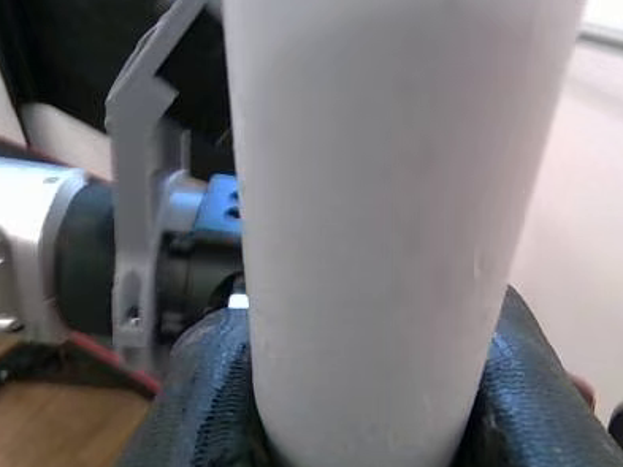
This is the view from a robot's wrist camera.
Seen from the camera, point column 159, row 244 lies further off than the white handle @ column 398, row 206 by about 4.6 inches.
Seen from the camera, point column 22, row 255 lies further off than point column 508, row 390 by about 5.3 inches.
Seen from the camera, point column 24, row 464 lies further off than point column 191, row 260 by about 28.8 inches.
Seen from the camera, point column 70, row 445 lies further off than point column 121, row 276 by about 30.1 inches.
